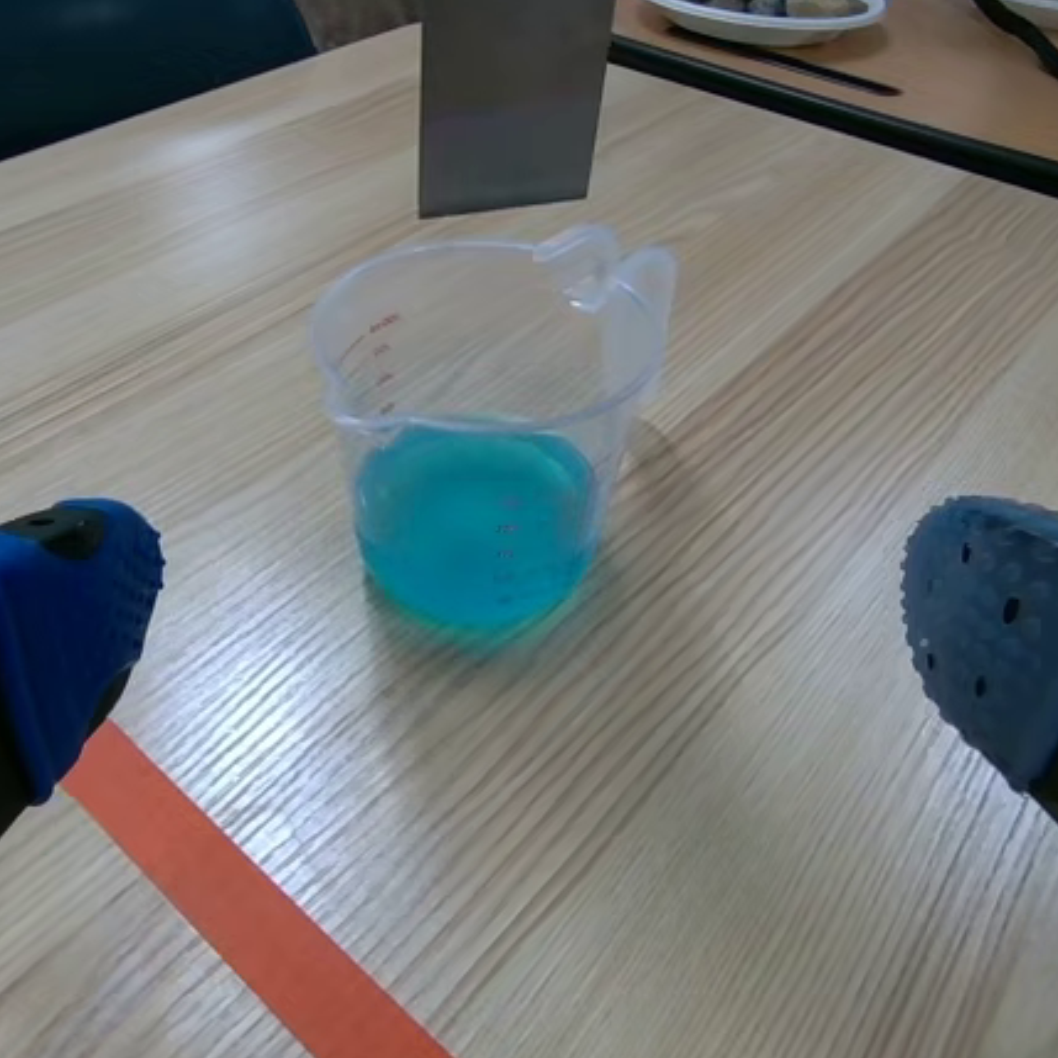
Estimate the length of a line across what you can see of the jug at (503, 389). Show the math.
Real size ~ 11.2 cm
Edges: (486, 243), (531, 615)
Size in the image = sqrt((531 - 486)**2 + (615 - 243)**2) = 375 px
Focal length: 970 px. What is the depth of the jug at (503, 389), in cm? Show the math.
Depth = focal length * real size / size in the image = 970 * 11.2 / 375 = 29.0 cm
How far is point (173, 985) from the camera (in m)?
0.217
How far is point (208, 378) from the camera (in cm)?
38.5
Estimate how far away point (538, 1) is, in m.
0.192
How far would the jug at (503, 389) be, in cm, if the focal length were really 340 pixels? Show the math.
Depth = focal length * real size / size in the image = 340 * 11.2 / 375 = 10.2 cm
